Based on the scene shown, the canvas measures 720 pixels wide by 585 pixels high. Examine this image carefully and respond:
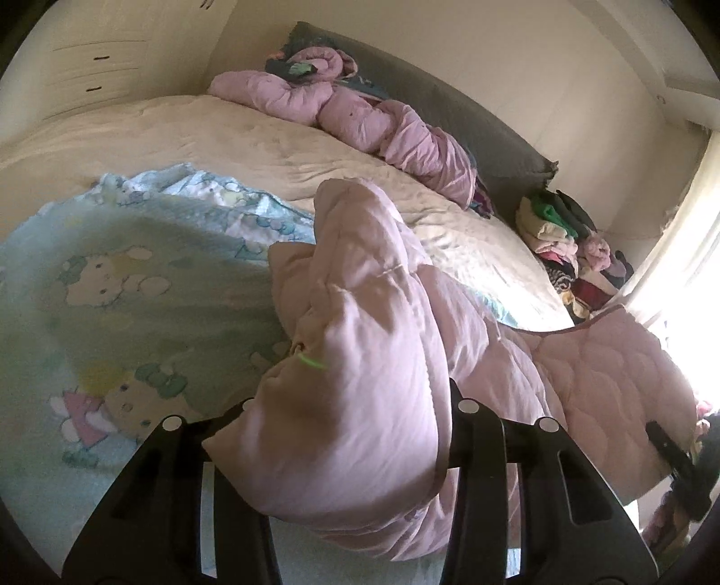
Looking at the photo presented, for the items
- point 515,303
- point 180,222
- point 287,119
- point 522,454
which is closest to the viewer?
point 522,454

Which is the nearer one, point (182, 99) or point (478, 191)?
point (182, 99)

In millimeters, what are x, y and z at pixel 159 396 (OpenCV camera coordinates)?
(-150, 82, 155)

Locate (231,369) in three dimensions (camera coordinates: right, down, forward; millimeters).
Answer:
(-106, 69, 206)

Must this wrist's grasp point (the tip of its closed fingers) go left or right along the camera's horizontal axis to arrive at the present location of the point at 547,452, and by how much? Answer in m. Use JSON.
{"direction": "right", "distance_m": 0.051}

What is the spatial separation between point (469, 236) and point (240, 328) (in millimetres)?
822

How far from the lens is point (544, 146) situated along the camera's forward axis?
1.606 metres

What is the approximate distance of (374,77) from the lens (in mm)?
1396

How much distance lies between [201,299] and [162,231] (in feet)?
0.380

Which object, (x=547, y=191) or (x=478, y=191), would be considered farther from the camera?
(x=547, y=191)

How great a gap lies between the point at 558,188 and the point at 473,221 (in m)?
1.409

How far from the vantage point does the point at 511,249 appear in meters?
1.133

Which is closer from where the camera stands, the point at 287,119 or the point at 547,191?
the point at 287,119

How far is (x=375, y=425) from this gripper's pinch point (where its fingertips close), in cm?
6.8

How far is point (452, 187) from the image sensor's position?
44.03 inches

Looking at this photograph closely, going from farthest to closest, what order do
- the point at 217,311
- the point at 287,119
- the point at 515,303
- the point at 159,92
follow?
the point at 159,92
the point at 287,119
the point at 515,303
the point at 217,311

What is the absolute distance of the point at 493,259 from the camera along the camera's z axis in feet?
2.755

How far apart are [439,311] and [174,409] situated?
0.196 m

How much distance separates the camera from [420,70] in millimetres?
1430

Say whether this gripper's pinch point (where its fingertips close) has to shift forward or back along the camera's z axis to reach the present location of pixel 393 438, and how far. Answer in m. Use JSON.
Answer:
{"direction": "back", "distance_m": 0.068}

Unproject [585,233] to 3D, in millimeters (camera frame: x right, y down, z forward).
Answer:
(1455, -342, 1329)

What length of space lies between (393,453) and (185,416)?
17.4cm

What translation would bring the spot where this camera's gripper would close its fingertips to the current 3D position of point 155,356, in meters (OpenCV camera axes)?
(-0.166, 0.022, 0.045)

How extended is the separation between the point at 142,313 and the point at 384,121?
1.173m

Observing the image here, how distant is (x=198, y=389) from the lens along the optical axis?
17.8 centimetres

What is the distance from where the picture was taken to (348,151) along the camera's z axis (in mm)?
1013

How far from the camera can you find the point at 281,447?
0.056 metres
